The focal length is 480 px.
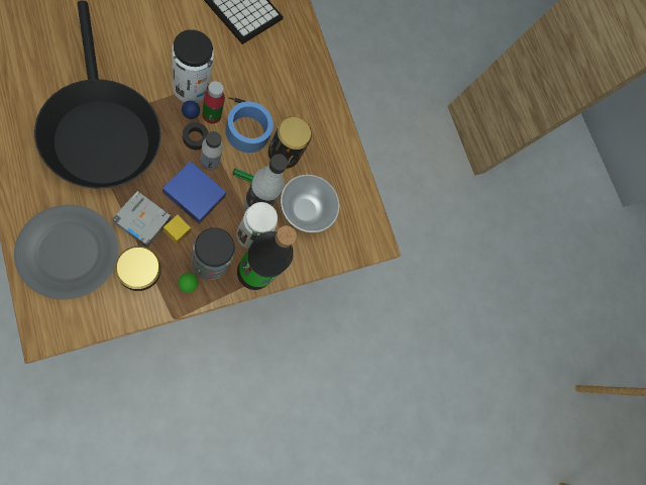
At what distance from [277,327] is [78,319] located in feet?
3.040

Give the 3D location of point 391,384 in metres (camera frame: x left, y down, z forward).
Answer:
(-0.249, 0.527, 1.821)

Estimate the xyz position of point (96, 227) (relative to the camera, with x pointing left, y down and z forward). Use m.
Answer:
(0.450, -0.029, 0.922)

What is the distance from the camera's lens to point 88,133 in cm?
96.8

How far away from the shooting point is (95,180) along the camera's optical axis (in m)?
0.950

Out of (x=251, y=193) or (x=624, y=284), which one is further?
(x=624, y=284)

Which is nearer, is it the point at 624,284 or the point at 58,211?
the point at 58,211

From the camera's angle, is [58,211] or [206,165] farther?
[206,165]

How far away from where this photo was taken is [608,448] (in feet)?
6.641

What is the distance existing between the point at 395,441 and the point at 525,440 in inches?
21.18

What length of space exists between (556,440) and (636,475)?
37.4 cm

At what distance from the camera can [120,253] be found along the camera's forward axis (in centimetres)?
93.4

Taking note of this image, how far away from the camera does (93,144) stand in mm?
966

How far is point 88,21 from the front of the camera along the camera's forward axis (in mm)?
963

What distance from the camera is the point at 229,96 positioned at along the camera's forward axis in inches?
42.86

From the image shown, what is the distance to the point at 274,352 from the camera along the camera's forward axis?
172.0 centimetres

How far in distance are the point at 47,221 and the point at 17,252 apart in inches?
3.07
